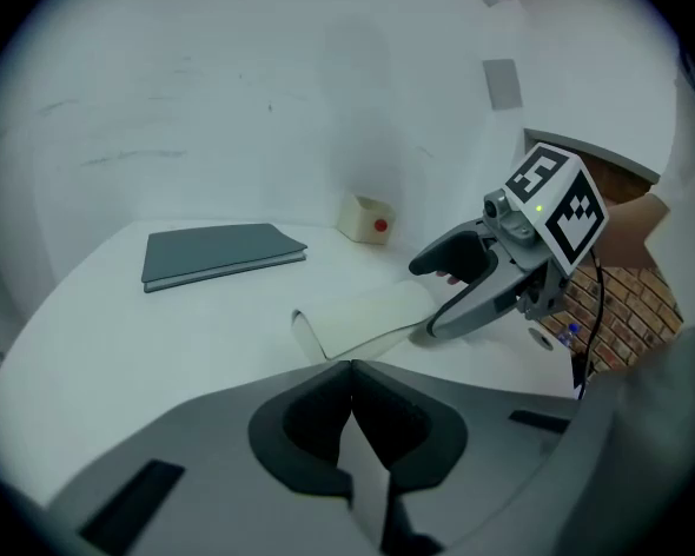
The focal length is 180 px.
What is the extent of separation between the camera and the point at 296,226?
0.426 metres

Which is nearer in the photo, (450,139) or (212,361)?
(212,361)

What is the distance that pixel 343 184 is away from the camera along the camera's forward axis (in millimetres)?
439

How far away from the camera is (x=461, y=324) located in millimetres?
120

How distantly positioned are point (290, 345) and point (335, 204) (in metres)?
0.407

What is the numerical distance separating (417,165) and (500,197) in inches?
19.37

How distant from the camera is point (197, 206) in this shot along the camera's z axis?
12.20 inches

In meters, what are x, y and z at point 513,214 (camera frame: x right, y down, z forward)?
(0.151, -0.058, 0.122)

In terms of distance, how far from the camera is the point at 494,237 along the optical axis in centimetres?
14.5

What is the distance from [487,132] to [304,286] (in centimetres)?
106.9

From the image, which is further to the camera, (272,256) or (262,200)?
(262,200)

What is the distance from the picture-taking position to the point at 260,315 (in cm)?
16.5

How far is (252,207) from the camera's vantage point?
0.372 m

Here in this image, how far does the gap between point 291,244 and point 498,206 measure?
279 millimetres

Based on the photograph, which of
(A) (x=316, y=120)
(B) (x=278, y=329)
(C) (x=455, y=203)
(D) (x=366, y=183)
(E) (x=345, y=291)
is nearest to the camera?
(B) (x=278, y=329)

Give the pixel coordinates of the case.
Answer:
[363,320]

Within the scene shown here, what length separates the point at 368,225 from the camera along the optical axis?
418mm

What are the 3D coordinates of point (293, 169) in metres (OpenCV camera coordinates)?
(-0.126, -0.254, 0.368)
